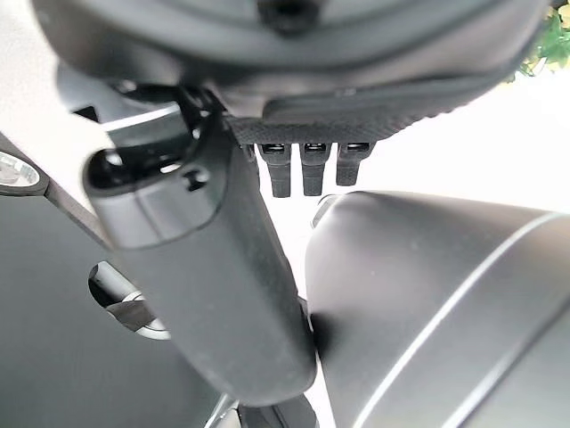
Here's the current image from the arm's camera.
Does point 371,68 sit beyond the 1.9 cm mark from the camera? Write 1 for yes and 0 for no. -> 1
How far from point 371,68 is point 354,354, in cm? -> approx. 6.6 cm
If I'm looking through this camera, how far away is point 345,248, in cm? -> approx. 9.4 cm
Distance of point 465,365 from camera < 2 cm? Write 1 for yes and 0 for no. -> 0
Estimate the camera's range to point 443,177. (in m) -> approx. 0.475 m
